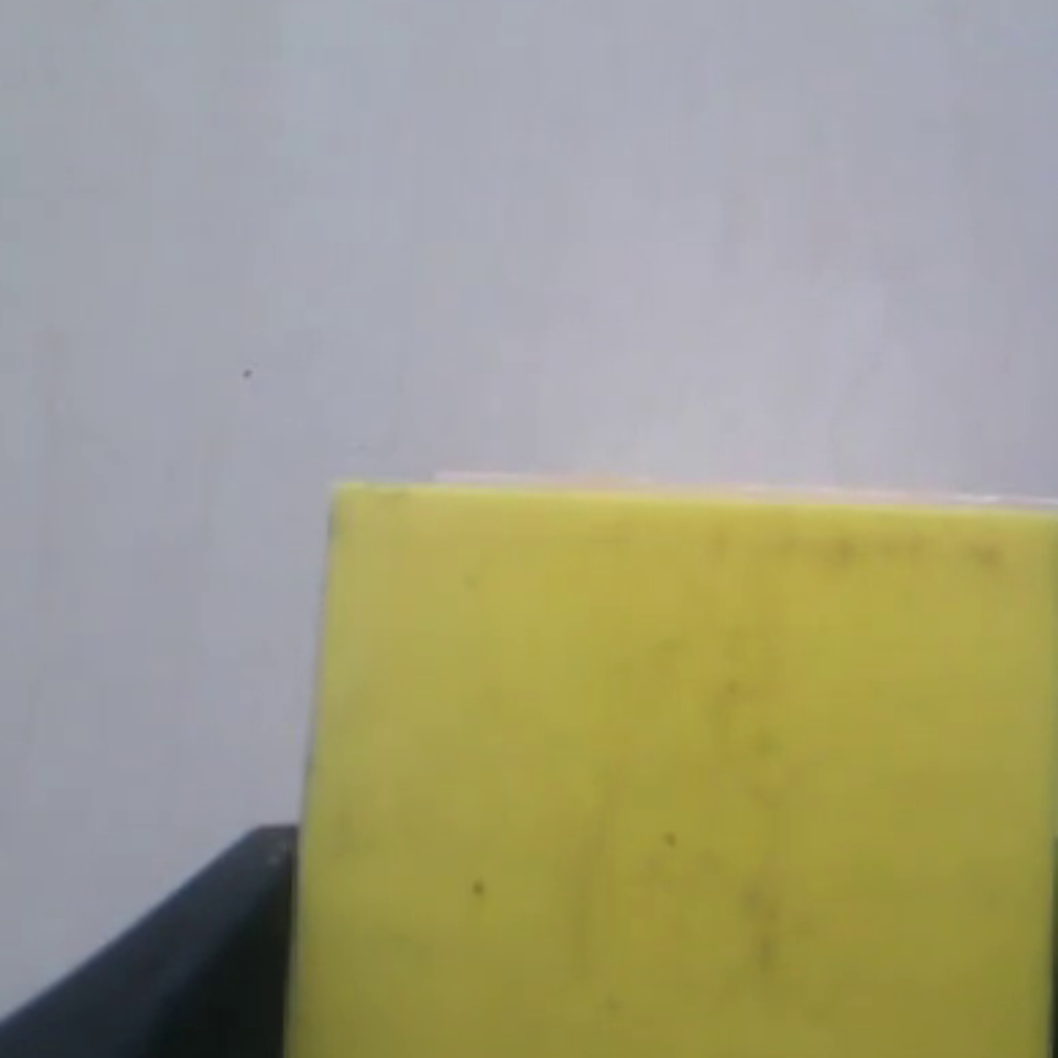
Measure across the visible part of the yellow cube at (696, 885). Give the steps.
Actual span ≈ 5.8 cm
Edge pixels: (301, 869), (1053, 900)
Span in the image = √((1053 - 301)² + (900 - 869)²) = 753 px
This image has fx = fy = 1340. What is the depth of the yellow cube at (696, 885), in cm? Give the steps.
Depth = focal length × actual span / span in the image = 1340 × 5.8 / 753 = 10.3 cm
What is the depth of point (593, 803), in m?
0.105
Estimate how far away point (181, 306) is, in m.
0.259
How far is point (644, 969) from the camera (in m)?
0.103
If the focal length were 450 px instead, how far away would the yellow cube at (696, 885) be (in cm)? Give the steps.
Depth = focal length × actual span / span in the image = 450 × 5.8 / 753 = 3.5 cm
